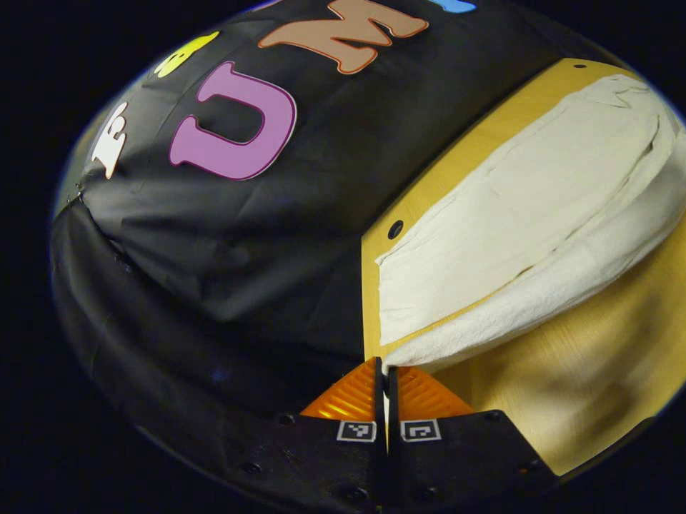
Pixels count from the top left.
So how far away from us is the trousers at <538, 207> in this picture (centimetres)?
18.7
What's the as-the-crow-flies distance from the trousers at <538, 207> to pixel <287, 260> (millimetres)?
615
